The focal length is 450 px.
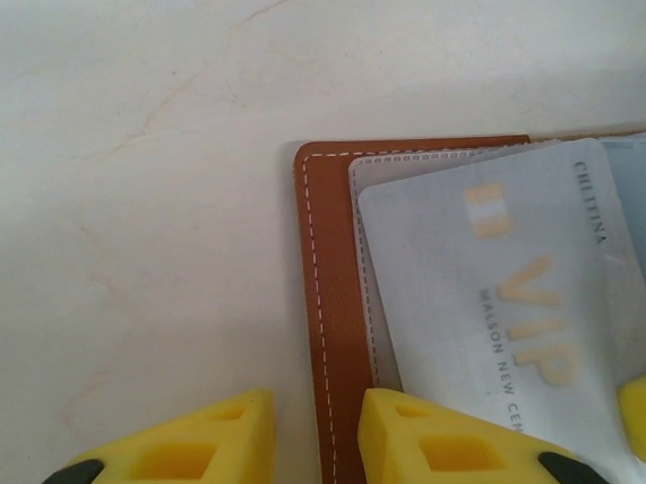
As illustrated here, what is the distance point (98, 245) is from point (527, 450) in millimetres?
91

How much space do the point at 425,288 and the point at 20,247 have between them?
0.293ft

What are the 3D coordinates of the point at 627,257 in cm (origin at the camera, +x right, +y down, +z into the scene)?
(6.8, 0.3, 10.0)

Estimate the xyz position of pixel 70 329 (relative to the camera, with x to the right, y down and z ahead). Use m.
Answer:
(-0.054, 0.019, 0.093)

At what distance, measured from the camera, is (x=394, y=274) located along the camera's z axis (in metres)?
0.097

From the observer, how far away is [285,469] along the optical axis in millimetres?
92

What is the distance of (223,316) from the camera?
0.097 meters

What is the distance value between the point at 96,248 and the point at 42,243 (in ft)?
0.039

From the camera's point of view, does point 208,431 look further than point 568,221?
No

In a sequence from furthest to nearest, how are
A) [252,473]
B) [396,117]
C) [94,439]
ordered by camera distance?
[396,117], [94,439], [252,473]

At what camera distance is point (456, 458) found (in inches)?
2.79

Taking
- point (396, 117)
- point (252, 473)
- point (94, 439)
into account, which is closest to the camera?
point (252, 473)

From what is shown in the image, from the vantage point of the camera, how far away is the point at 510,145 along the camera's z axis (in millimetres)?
110

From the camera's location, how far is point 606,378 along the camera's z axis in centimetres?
9.5

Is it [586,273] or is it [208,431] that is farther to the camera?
[586,273]

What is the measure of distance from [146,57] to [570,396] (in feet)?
0.406

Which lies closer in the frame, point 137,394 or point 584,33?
point 137,394

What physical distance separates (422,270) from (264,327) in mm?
37

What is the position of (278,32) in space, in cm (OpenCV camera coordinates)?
(-1.1, -5.3, 11.1)

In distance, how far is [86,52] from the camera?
0.346ft

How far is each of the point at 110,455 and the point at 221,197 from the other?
5.7 cm

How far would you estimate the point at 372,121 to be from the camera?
0.109m

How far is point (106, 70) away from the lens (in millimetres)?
105
